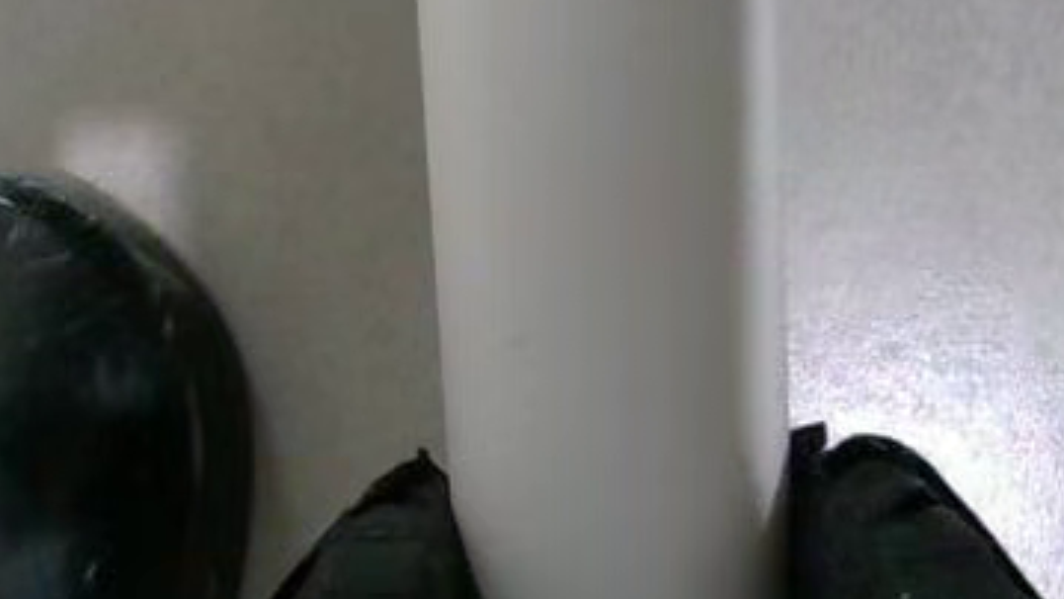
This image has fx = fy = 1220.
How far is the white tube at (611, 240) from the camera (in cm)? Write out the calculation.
Physical span ≈ 2.3 cm
Endpoints: (434, 248), (778, 234)
Span in the image = sqrt((778 - 434)^2 + (248 - 234)^2) = 344 px
Distance from the camera = focal length * physical span / span in the image = 1220 * 2.3 / 344 = 8.2 cm
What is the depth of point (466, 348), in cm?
8.3
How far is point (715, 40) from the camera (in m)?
0.08
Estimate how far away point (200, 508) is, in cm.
14.9
